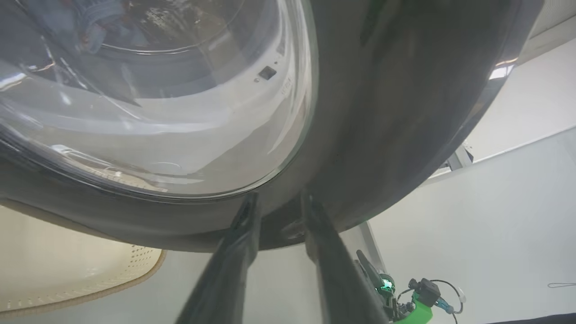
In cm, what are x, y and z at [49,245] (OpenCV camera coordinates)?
(-44.5, 16.1, 38.5)

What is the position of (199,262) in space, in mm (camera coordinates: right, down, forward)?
(-230, 272, 568)

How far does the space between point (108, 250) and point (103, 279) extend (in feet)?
0.18

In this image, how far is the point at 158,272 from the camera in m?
0.49

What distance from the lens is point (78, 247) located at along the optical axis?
0.42m

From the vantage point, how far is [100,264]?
0.43m

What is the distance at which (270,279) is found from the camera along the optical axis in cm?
69.8

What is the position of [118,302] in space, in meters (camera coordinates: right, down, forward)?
(-0.333, 0.283, 0.414)

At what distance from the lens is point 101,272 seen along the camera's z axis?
1.382 ft

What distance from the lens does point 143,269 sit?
0.43m

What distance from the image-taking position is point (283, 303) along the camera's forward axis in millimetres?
667

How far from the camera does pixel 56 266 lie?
37.9 centimetres

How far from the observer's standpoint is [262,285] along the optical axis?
2.188ft
